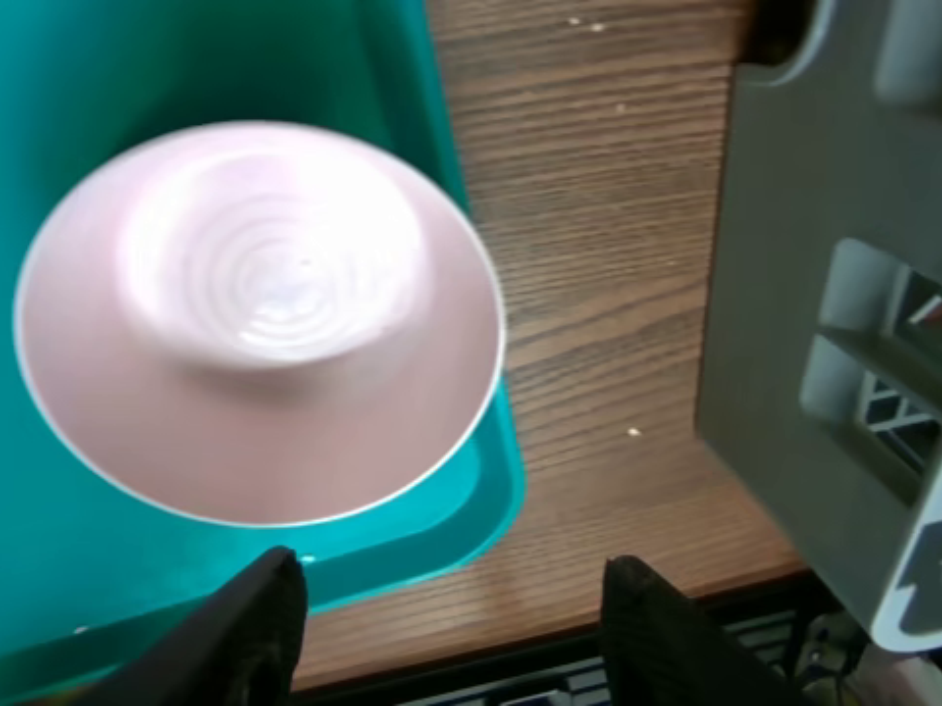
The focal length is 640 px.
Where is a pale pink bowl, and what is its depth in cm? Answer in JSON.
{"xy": [260, 316], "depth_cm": 20.4}
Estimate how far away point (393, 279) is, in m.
0.203
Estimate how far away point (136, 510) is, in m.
0.245
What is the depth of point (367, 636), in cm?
31.8
